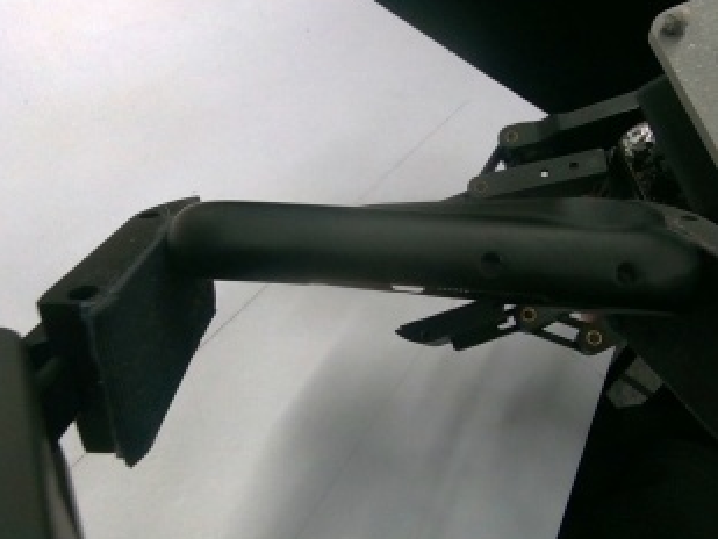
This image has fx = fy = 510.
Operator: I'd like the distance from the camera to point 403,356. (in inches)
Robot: Approximately 11.3 in.
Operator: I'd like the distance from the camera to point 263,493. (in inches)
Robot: Approximately 8.9 in.
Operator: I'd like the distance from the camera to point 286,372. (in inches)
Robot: Approximately 10.3 in.
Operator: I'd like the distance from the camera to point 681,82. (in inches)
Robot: Approximately 5.1 in.
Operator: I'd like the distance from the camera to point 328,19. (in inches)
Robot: Approximately 18.7 in.
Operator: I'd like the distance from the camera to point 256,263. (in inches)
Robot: Approximately 3.4 in.
